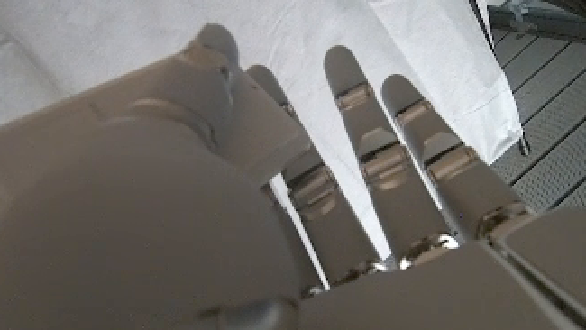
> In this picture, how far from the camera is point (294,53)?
0.625 metres
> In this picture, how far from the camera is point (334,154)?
0.707 metres
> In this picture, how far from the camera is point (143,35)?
0.551 metres
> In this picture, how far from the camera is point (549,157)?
1.661 metres
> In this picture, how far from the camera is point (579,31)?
2.004 metres
